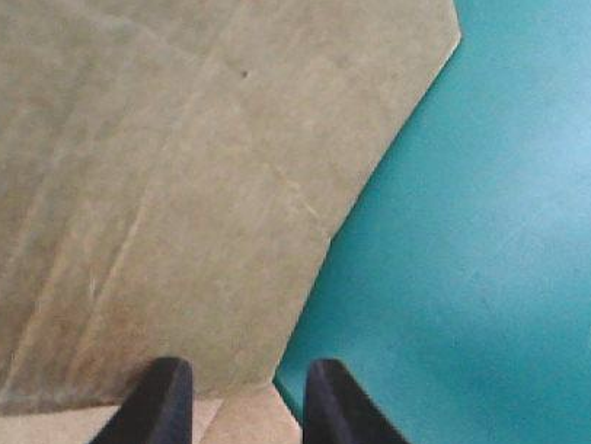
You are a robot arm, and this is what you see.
point 147,287 camera range:
4.6 inches
deeper object, point 109,440 vs point 469,224:
point 469,224
depth reading for point 495,345:
6.9 inches
